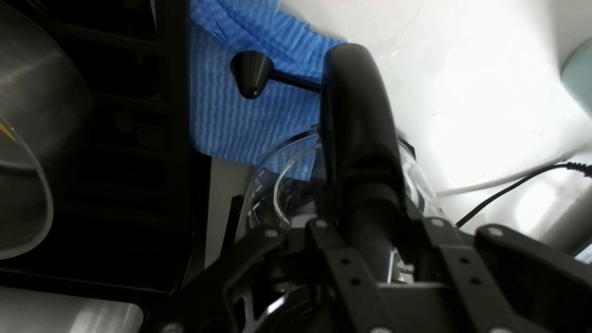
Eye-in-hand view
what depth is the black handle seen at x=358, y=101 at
16.4 centimeters
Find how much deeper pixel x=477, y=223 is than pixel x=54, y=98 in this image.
18.3 centimeters
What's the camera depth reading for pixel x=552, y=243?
42.4 centimeters
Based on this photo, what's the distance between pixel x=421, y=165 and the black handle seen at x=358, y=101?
21.8 centimeters
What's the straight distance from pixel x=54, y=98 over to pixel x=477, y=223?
43.4 centimeters
